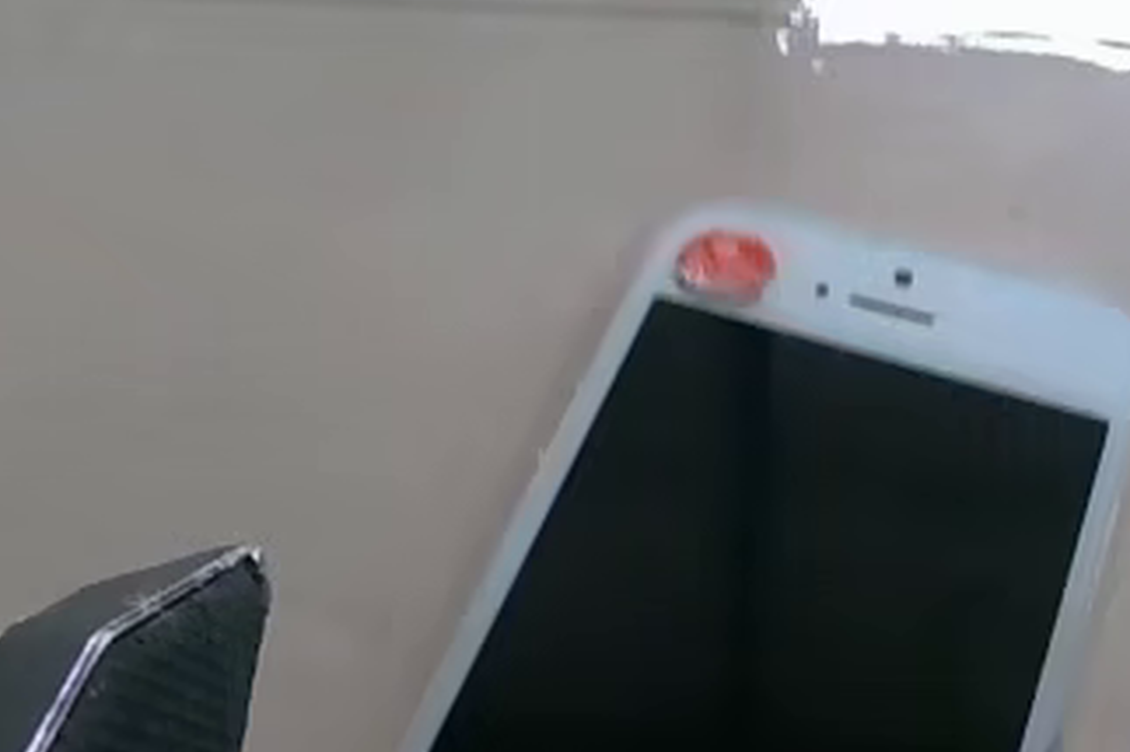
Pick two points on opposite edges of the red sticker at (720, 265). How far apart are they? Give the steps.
Actual size ≈ 1.2 cm
Edge pixels: (676, 265), (774, 265)
Size in the image = 774 − 676 = 98 px
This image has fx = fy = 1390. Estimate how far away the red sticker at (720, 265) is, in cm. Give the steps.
Depth = focal length × actual size ÷ size in the image = 1390 × 1.2 ÷ 98 = 17.0 cm
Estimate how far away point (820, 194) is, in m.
0.172
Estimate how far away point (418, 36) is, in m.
0.195
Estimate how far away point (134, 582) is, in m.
0.090
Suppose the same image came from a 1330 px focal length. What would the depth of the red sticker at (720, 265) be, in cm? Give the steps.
Depth = focal length × actual size ÷ size in the image = 1330 × 1.2 ÷ 98 = 16.3 cm
